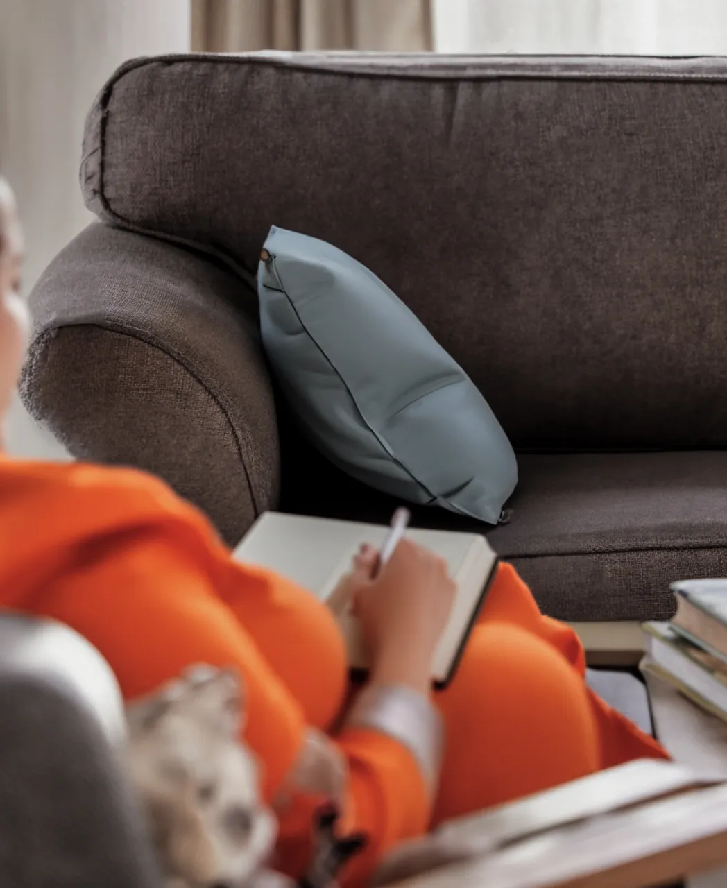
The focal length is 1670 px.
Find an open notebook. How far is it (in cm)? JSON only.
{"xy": [334, 560], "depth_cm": 168.5}
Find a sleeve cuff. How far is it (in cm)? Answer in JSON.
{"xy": [403, 723], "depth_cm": 141.1}
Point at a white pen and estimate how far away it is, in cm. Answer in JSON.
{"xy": [393, 536], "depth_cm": 161.3}
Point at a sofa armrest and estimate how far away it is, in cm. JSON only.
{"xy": [156, 370], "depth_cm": 232.5}
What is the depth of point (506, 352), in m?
2.999
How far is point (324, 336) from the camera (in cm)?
256.8
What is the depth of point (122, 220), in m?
3.011
